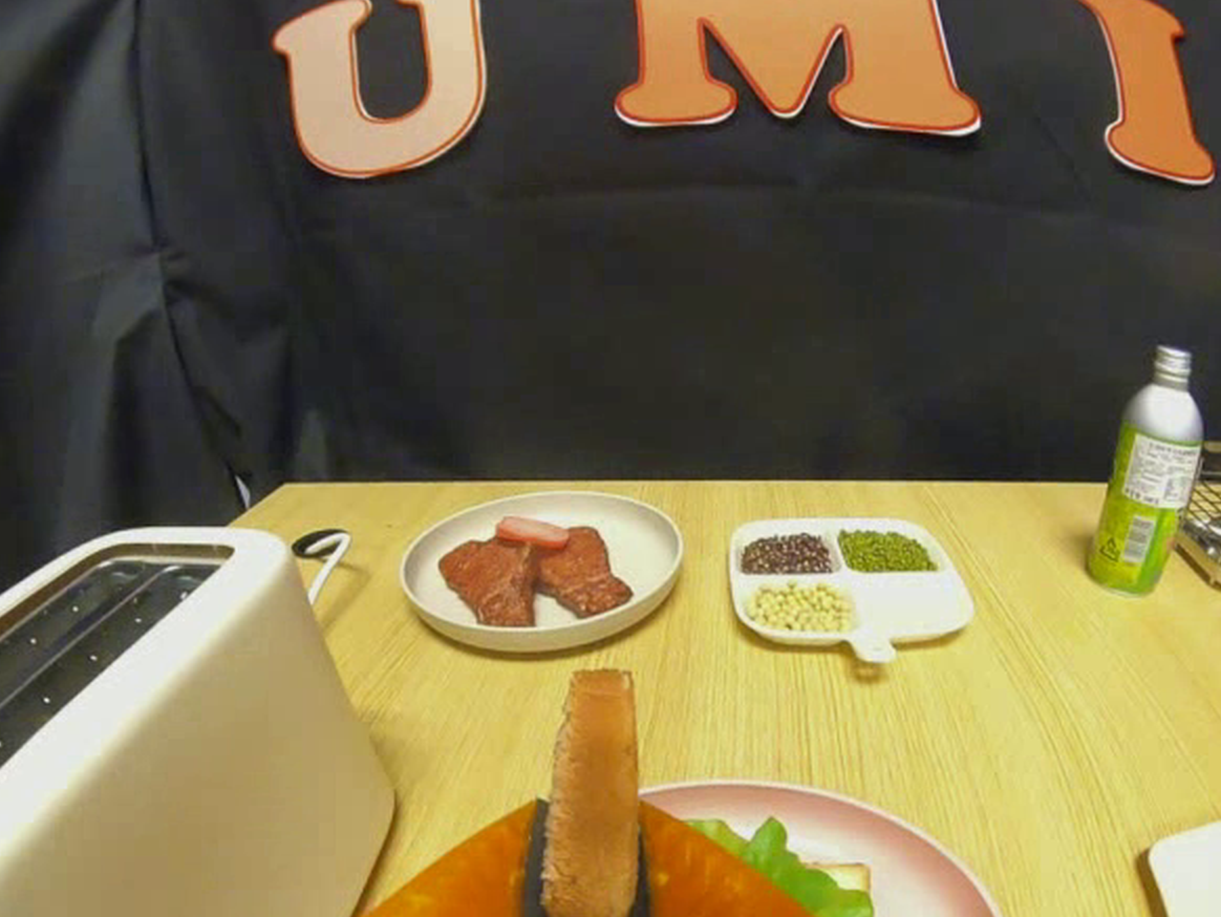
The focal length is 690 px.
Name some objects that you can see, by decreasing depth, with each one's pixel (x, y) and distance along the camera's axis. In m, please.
- white divided plate: [645, 544]; 0.552 m
- brown meat piece: [580, 576]; 0.493 m
- brown meat piece: [496, 580]; 0.474 m
- white divided plate: [892, 607]; 0.434 m
- green white bottle: [1159, 450]; 0.355 m

